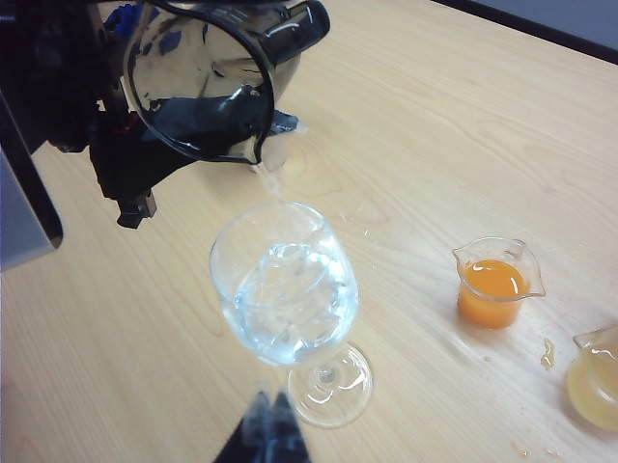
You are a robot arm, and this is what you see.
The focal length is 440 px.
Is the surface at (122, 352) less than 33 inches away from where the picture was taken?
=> Yes
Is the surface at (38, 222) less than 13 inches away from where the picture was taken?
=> Yes
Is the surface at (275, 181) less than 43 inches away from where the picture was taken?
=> Yes
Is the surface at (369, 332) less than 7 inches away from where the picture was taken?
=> No
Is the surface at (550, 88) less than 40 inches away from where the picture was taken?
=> Yes
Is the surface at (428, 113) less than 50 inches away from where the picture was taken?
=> Yes
